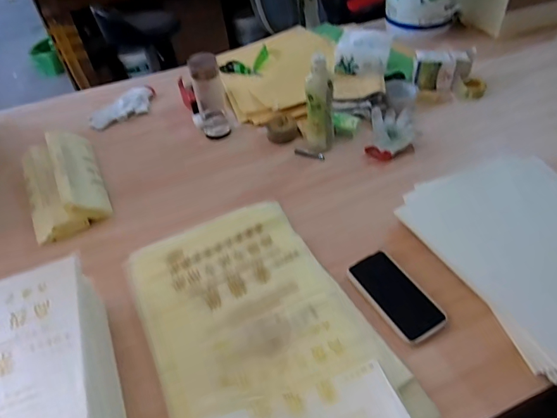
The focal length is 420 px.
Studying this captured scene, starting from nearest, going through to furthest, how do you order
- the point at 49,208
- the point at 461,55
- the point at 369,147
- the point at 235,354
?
the point at 235,354 < the point at 49,208 < the point at 369,147 < the point at 461,55

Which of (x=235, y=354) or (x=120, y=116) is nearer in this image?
(x=235, y=354)

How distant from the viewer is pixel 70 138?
0.987 meters

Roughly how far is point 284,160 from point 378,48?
0.412m

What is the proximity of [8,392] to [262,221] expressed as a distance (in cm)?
45.4

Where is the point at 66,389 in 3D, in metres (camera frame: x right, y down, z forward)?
(-0.235, 0.201, 0.471)

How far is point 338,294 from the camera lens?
2.182 ft

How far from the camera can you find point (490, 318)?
61.3cm

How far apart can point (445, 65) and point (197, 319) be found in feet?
2.778

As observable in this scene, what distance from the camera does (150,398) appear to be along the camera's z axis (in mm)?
602

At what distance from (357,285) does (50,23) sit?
7.449 ft

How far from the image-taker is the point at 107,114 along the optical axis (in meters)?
1.109

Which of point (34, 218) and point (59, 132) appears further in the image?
point (59, 132)

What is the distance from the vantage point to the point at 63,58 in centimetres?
228.2

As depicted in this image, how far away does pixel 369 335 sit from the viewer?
608 millimetres

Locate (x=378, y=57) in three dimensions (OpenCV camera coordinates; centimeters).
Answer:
(26.0, -39.5, 107.7)

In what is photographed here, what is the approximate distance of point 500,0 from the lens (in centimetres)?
115.0

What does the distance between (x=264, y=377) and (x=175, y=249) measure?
0.967 feet

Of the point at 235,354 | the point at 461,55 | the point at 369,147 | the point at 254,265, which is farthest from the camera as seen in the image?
the point at 461,55

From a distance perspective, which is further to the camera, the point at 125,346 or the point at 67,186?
the point at 67,186

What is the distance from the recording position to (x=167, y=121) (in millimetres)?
1076

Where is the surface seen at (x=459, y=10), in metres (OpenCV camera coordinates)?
(0.554, -0.608, 1.258)

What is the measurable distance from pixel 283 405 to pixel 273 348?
8.9 cm
